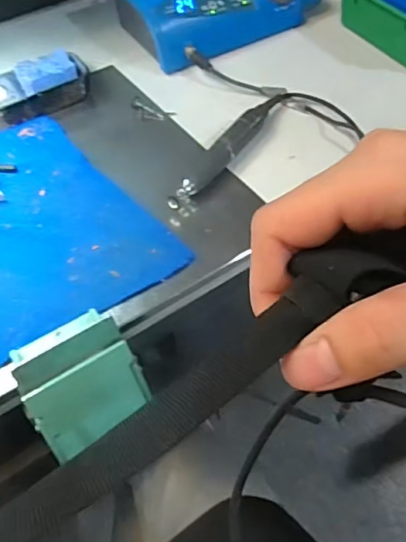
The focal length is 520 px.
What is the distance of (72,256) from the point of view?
47.9cm

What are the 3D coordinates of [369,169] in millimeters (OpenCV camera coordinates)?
(50, -30, 156)

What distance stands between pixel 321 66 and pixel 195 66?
161mm

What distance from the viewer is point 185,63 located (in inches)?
25.67

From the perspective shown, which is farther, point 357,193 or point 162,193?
point 162,193

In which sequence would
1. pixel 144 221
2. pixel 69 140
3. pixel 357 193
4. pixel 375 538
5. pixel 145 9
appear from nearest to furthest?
1. pixel 357 193
2. pixel 144 221
3. pixel 69 140
4. pixel 145 9
5. pixel 375 538

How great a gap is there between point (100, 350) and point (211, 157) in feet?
0.852

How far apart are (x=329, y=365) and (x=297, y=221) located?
47mm

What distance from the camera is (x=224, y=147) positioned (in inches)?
21.27

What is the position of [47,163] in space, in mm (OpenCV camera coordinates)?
(-167, -115, 557)

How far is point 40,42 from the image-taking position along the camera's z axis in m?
0.742

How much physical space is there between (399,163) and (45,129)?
0.519m

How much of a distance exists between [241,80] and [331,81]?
0.110 meters

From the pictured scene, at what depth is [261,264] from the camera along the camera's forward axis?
0.180 m

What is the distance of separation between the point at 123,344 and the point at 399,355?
24.3 cm

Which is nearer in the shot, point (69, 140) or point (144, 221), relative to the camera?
point (144, 221)

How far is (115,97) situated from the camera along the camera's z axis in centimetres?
63.2

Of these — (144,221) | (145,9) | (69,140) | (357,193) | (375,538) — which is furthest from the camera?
(375,538)

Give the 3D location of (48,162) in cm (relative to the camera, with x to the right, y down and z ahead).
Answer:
(-16.6, -11.6, 55.7)

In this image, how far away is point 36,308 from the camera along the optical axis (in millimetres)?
448

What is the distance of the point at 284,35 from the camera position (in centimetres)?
71.6

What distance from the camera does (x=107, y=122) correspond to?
1.971ft

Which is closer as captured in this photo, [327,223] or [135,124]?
[327,223]
